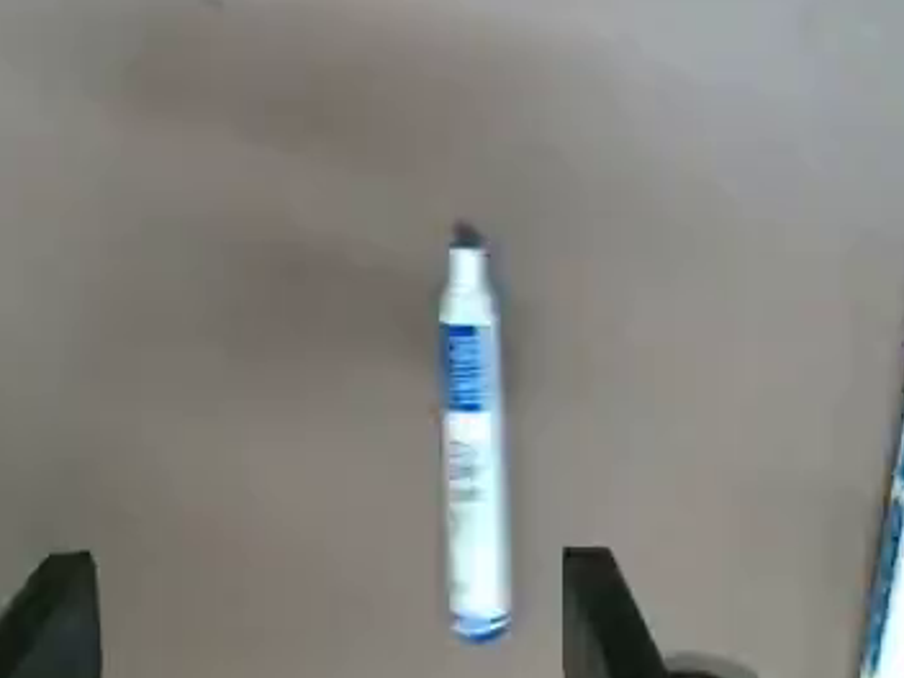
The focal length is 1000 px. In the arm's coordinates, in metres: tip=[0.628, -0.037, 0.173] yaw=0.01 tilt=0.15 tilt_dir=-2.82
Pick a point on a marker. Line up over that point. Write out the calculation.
Marker: at (476, 468)
Spot straight below the gripper: (438, 315)
Offset right in the image ~ 0.014 m
Offset up in the image ~ -0.048 m
Image right, in the arm's axes = (cos(yaw), sin(yaw)) = (cos(0.01), sin(0.01)) = (1.000, 0.010)
Image up, in the arm's axes = (-sin(yaw), cos(yaw)) = (-0.010, 1.000)
Move = offset right * image right + offset up * image up = 0.014 * (1.000, 0.010) + (-0.048) * (-0.010, 1.000) = (0.014, -0.048) m
New position = tip + move = (0.628, -0.037) + (0.014, -0.048) = (0.642, -0.085) m
Distance to move = sqrt(0.014**2 + (-0.048)**2) = 0.050 m
Lined up before the move (within 0.02 m)? 0.050 >= 0.02, so no
